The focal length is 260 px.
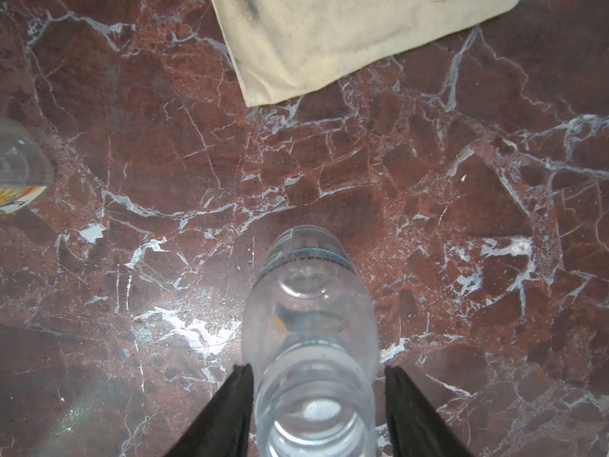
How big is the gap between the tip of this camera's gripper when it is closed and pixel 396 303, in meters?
0.17

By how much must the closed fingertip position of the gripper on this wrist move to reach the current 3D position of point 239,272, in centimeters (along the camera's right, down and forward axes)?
(-6.3, -1.4, 14.1)

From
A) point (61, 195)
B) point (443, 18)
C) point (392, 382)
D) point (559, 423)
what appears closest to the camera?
point (392, 382)

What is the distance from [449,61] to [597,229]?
21.0 centimetres

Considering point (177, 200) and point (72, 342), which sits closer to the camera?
point (177, 200)

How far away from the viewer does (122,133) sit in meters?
0.21

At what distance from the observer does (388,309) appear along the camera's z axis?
244mm

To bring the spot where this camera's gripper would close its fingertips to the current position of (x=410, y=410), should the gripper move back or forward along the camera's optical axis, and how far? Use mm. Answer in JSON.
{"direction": "back", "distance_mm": 25}

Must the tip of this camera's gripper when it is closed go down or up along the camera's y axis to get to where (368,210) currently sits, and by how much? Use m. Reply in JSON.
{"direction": "up", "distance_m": 0.066}

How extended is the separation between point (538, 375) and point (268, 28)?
1.320ft

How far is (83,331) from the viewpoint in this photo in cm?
24.4

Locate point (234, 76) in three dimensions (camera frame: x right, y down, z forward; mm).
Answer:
(-55, -113, 209)

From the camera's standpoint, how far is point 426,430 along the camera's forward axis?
2.44 inches

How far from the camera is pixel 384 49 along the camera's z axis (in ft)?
0.66

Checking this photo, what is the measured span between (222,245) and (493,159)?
0.25m

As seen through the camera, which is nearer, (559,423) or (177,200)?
(177,200)

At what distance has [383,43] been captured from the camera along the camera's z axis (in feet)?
0.66

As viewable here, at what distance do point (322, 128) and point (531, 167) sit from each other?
19.2 centimetres

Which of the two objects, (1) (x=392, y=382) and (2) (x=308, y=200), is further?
(2) (x=308, y=200)

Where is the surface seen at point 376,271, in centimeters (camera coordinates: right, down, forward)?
(6.8, 3.8, 23.8)

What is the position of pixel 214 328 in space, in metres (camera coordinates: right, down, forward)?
(-0.084, 0.088, 0.245)

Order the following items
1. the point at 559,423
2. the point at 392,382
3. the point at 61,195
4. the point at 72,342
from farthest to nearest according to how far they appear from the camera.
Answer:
the point at 559,423, the point at 72,342, the point at 61,195, the point at 392,382

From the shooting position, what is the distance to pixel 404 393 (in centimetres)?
7.6

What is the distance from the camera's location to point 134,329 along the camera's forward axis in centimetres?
24.4

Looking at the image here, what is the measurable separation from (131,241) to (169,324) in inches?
3.04

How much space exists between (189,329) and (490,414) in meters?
0.33

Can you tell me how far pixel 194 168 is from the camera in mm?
221
